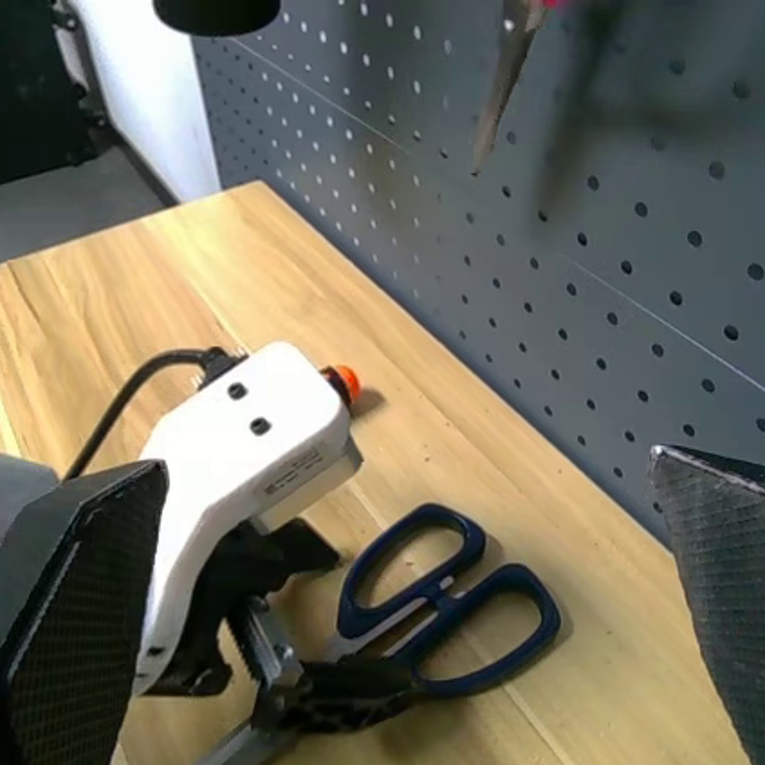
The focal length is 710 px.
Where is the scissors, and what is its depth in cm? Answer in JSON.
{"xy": [248, 747], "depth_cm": 25.0}
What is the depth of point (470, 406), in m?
0.389
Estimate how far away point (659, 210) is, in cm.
25.4
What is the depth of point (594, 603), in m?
0.301
